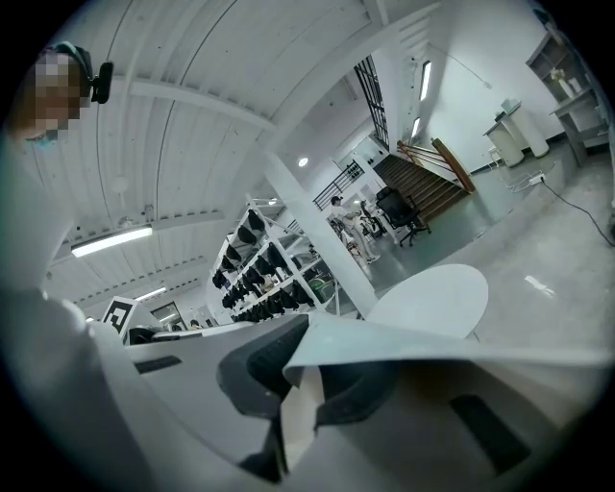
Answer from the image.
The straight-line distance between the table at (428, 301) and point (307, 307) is 1.4 meters.
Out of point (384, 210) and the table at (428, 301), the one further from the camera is point (384, 210).
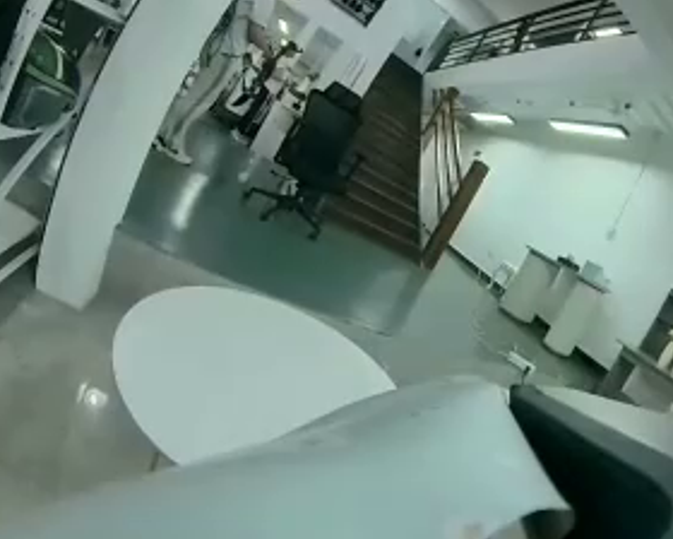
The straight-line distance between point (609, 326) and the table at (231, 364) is 3.3 meters.
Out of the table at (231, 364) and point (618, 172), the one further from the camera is point (618, 172).
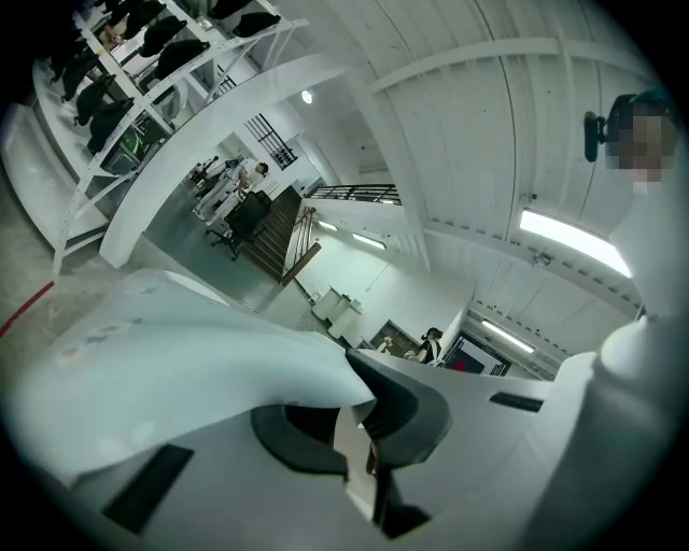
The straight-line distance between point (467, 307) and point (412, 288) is 1.4 meters.
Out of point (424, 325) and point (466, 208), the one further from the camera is point (424, 325).
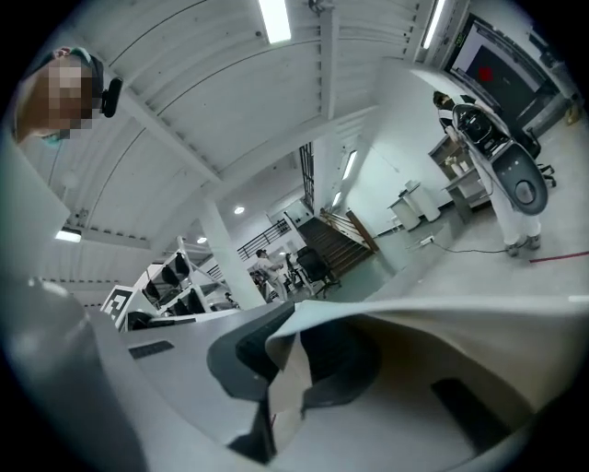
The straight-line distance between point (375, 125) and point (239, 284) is 3.9 meters.
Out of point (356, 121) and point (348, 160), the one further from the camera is point (348, 160).
